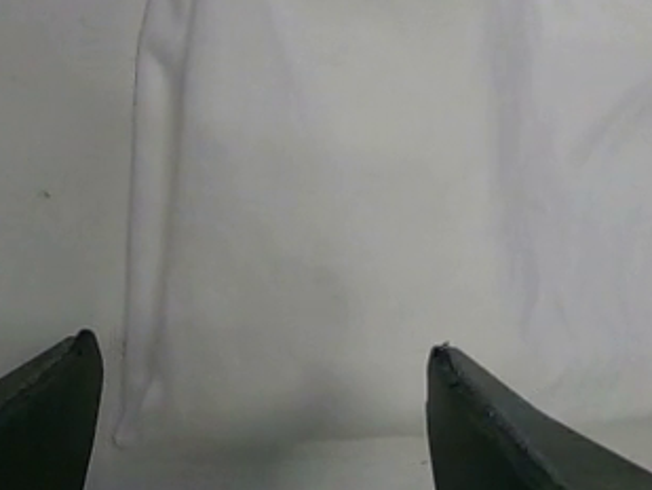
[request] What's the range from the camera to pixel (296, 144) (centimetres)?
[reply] Approx. 19.1 cm.
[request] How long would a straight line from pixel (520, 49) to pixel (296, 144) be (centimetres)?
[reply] Approx. 9.8 cm.
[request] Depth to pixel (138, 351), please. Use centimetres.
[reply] Approx. 18.1 cm.
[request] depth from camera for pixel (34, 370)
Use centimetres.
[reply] Approx. 12.4 cm.
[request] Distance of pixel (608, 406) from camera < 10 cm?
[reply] No.
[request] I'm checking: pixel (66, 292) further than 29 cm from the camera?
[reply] No.
